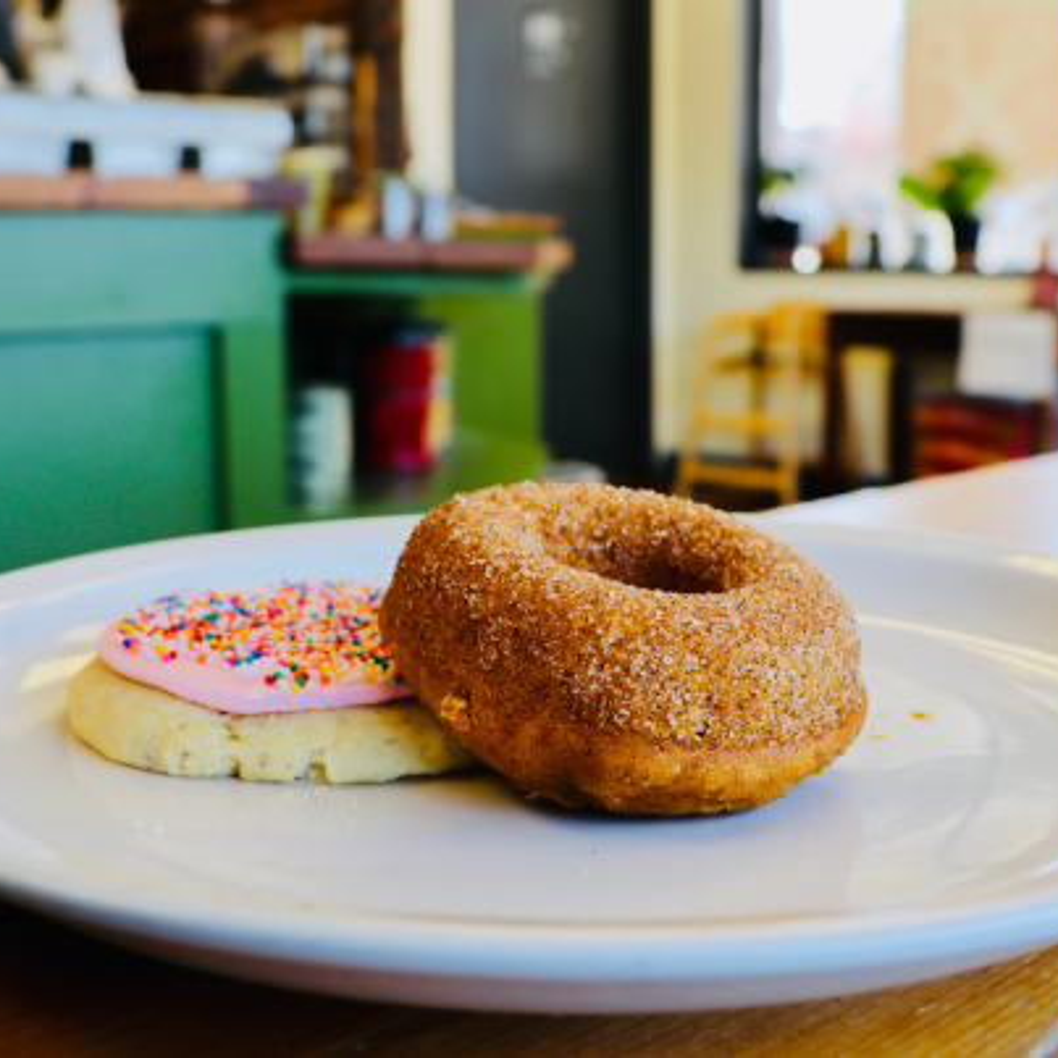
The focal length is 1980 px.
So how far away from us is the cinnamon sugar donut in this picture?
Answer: approx. 36.5 cm
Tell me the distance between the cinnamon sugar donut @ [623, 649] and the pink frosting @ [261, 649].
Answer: approx. 7.4 cm
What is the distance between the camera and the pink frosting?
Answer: approx. 38.8 cm
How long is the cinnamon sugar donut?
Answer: approx. 9.2 cm
